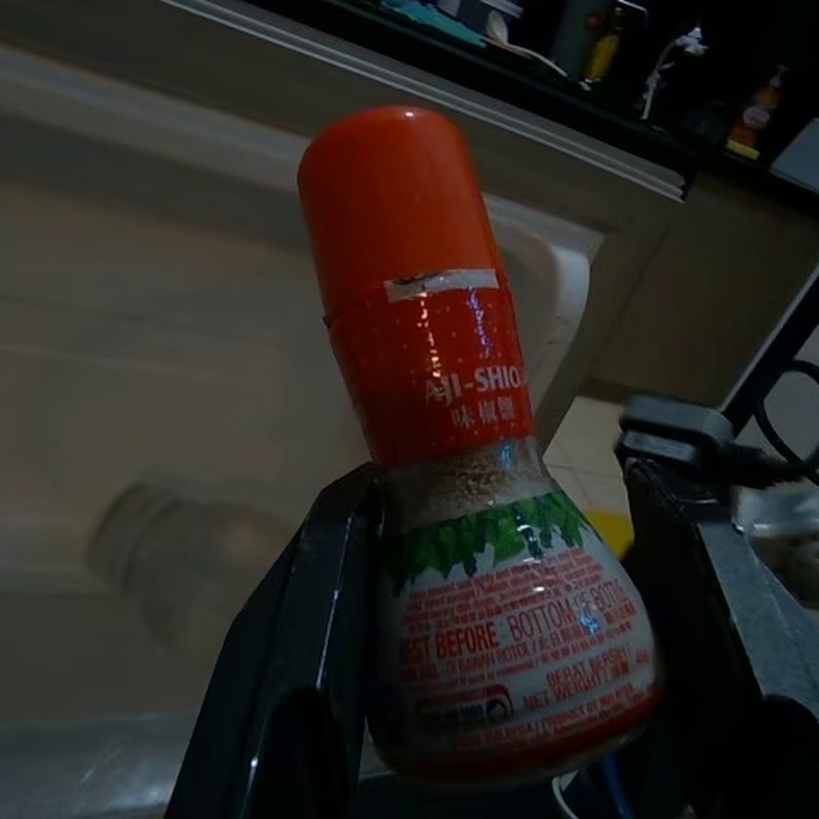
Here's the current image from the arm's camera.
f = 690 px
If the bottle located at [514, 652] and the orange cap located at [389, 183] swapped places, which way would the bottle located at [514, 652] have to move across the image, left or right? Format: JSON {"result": "left"}
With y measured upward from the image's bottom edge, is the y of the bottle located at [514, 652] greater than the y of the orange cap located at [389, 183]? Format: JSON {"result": "no"}
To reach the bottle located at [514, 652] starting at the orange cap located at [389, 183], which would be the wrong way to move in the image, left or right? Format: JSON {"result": "left"}
